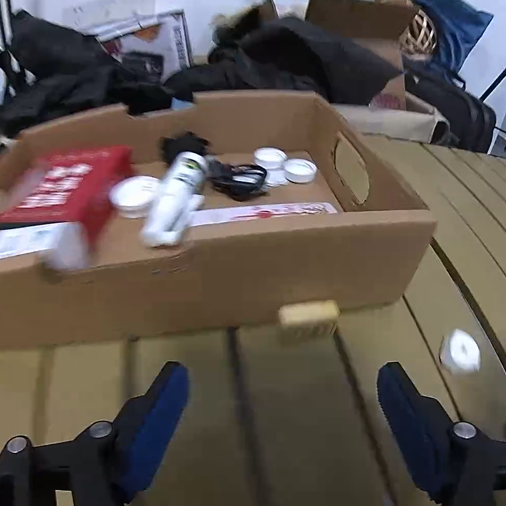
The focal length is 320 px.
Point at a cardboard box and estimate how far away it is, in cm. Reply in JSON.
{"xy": [228, 274], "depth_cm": 14.2}
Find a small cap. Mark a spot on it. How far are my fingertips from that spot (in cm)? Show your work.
Where the fingertips would meet: pixel (280, 367), depth ≈ 13.1 cm
Small cap: pixel (299, 170), depth ≈ 27.2 cm
Forward = object depth − fingertip depth = 27.2 − 13.1 = 14.1 cm
Right of the fingertips ≈ 1.7 cm
Down from the fingertips ≈ -13.6 cm
Straight-line distance = √(forward² + right² + down²) = √(14.1² + 1.7² + (-13.6)²) = 19.7 cm
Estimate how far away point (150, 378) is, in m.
0.152
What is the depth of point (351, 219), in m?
0.135
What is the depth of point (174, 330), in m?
0.165
